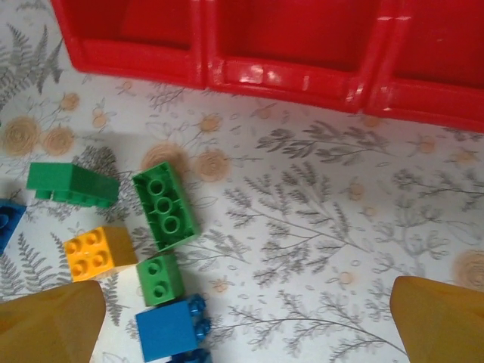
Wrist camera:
If the gripper's lateral error is its position minus the yellow lego seen at column 98, row 253's, with rightward positive in the camera view, is that error negative or positive?
[1] positive
[2] negative
-> 1
A person stands in front of the camera, facing it. Which of their hands, right or left, is nearer to the yellow lego seen at column 98, row 253?
[1] right
[2] left
-> 1
Rotate the picture so its left edge becomes the top. Is the dark blue block seen at column 172, row 329 now below or above the green lego seen at column 63, row 181?
[1] above
[2] below
-> 2
After img = np.fliplr(img), which side of the green lego seen at column 63, row 181 is the dark blue block seen at column 172, row 329 on, right or left?
[1] right
[2] left
-> 2
